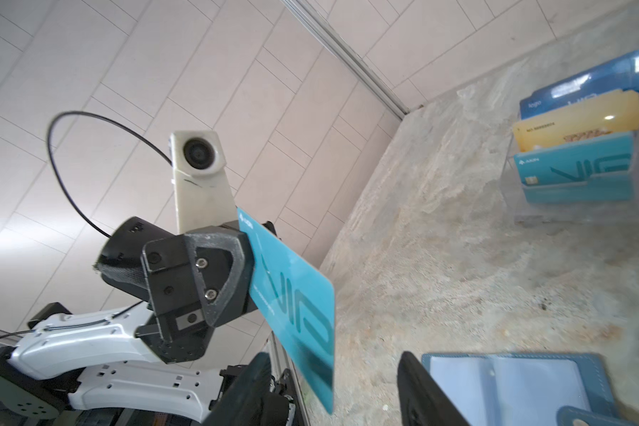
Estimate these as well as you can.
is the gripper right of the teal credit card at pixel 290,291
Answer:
yes
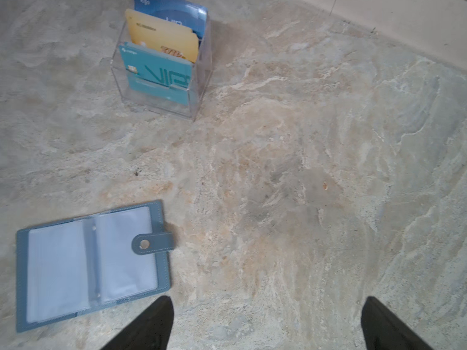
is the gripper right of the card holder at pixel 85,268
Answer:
yes
